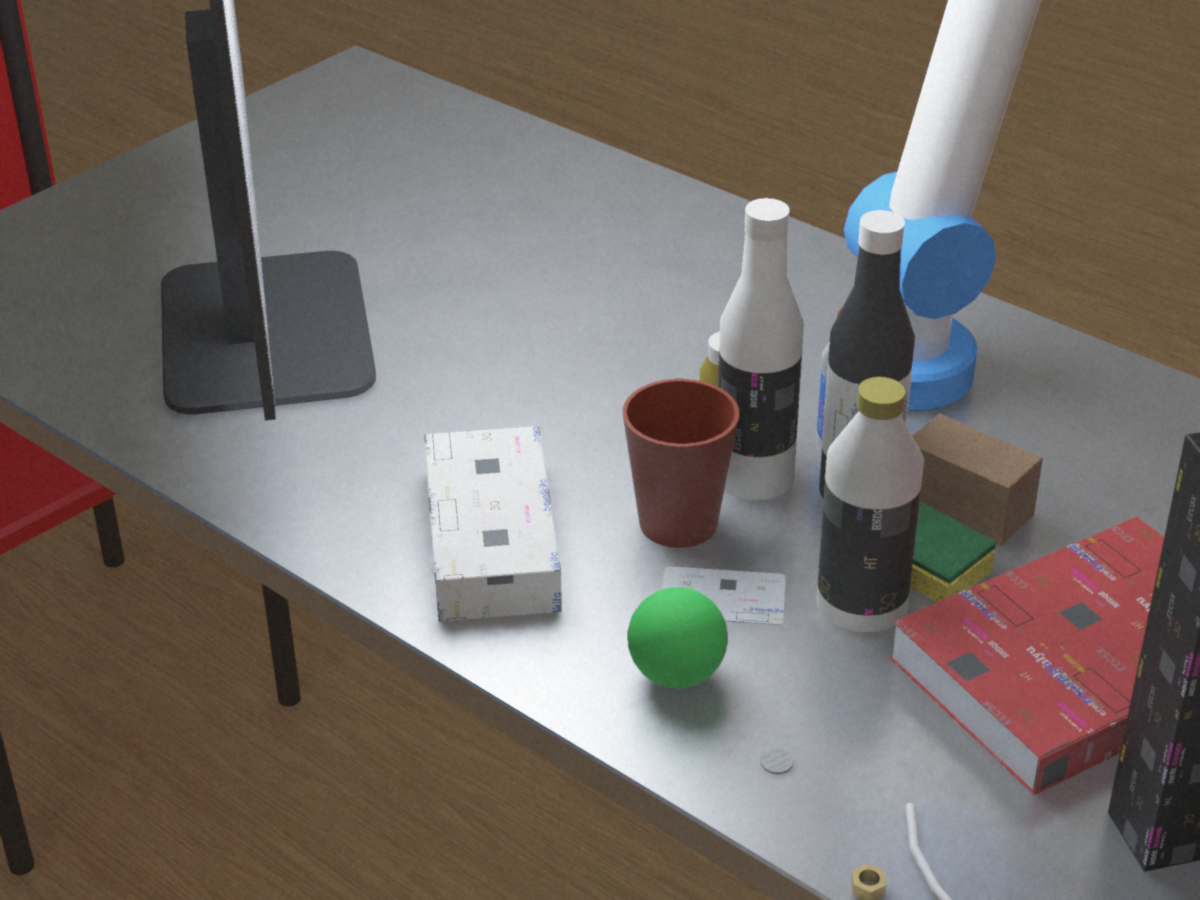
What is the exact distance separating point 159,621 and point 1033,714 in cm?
157.6

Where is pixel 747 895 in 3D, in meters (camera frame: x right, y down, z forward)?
(0.163, 0.493, 2.222)

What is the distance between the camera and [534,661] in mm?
1358

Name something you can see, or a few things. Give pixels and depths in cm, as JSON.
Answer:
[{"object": "cup", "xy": [679, 472], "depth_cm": 140.1}, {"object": "monitor", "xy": [295, 284], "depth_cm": 172.9}]

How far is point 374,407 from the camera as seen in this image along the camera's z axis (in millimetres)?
1598

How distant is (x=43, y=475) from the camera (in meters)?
2.089

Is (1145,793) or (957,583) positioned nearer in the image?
(1145,793)

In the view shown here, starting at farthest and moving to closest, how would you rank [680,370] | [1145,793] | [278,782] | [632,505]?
1. [278,782]
2. [680,370]
3. [632,505]
4. [1145,793]

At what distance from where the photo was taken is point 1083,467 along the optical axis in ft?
5.011

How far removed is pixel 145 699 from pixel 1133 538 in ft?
4.742

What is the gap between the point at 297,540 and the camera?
1.464 meters

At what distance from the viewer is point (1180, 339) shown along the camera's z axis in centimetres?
310.8

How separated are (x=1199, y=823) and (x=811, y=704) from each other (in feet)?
0.850

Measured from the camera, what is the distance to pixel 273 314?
66.56 inches

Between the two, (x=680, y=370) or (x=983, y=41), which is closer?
(x=983, y=41)

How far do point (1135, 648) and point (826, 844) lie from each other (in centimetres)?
25.6

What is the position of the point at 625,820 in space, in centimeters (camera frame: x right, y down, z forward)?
(2.9, 42.7, 231.3)

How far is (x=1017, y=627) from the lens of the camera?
52.47 inches
